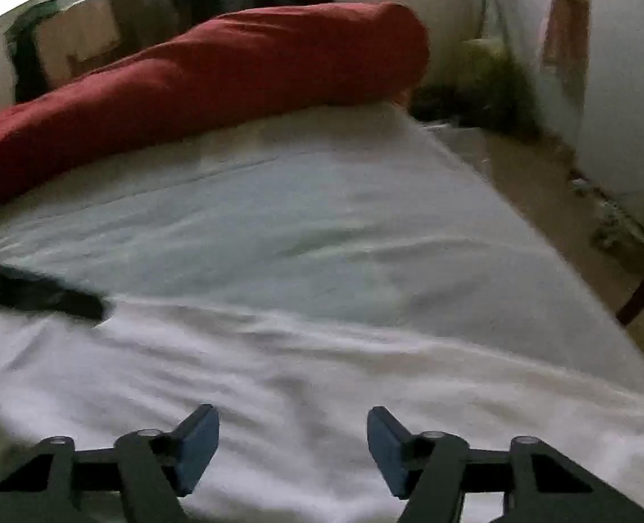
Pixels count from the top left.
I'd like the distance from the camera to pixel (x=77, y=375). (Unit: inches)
Depth: 8.4 in.

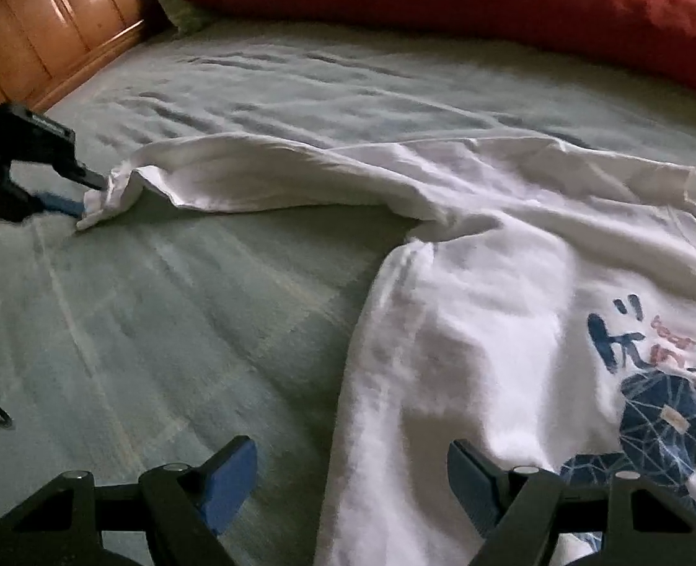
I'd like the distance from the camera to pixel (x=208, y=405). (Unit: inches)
Depth: 10.6 in.

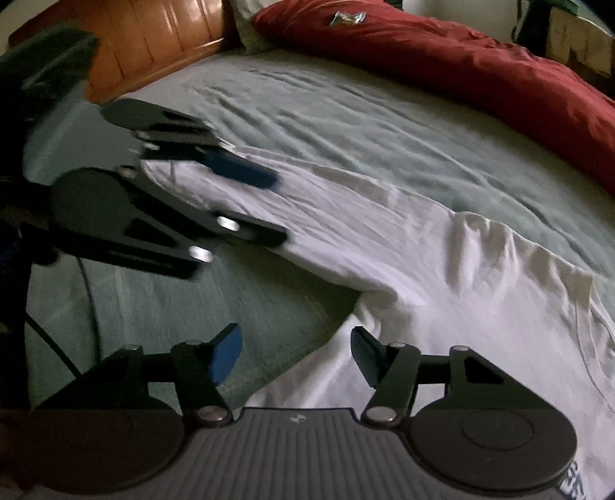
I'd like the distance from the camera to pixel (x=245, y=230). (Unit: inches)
Depth: 5.3 in.

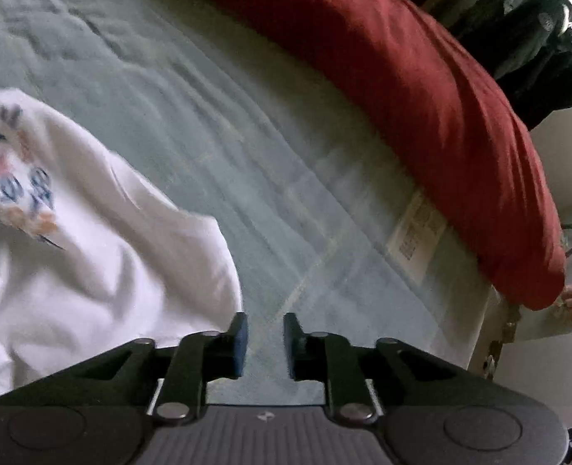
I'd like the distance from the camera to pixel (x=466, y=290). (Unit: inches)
Depth: 17.1 in.

